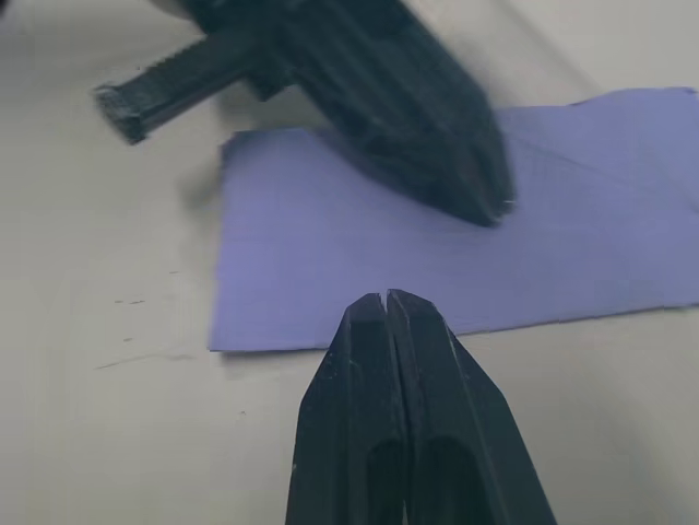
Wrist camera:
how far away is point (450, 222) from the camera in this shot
Depth: 12.3cm.
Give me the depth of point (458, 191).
Looks like 11.8cm.
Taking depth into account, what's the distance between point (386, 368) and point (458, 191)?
roughly 6.6cm
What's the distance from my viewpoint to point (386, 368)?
It's about 6.8cm away.
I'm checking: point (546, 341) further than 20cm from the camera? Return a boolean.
False
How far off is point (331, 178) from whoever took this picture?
I'd say 13.2cm.
